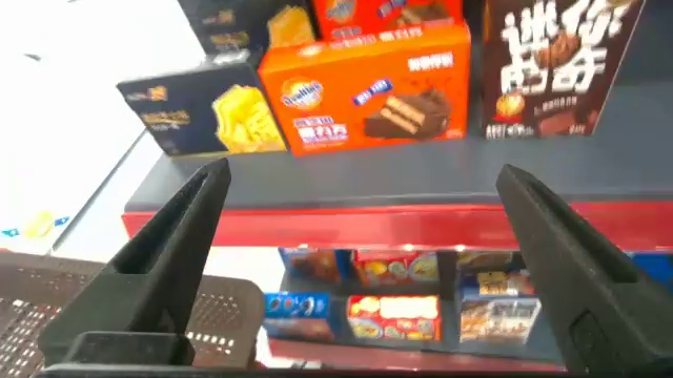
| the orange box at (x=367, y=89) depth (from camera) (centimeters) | 29.5 |
